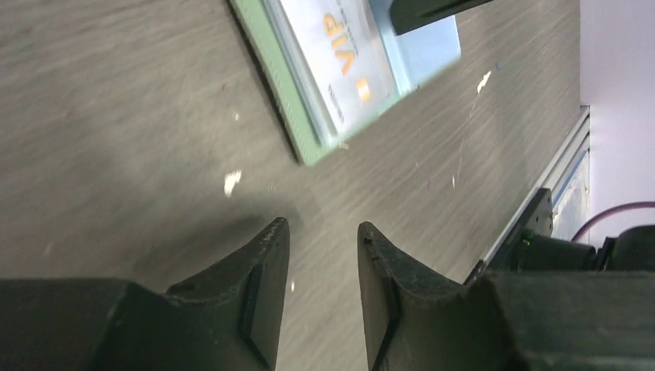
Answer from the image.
Prompt: Estimate the distance between the camera and pixel x=592, y=81. A rough figure will do. Don't use digits.
Response: nineteen inches

Prompt: Tell me the distance between pixel x=592, y=81 and pixel x=377, y=335. A rough figure will do. Don't use digits.
Response: twenty-three inches

Prompt: Camera distance of pixel x=104, y=18? A rough figure will do. Don't use digits.
Response: four inches

Prompt: Report the depth value at pixel x=544, y=264. A rough figure will do. Don't use digits.
Response: thirteen inches

Prompt: What's the depth of pixel x=193, y=68 in this frame? A rough figure will do. Don't use digits.
Response: five inches

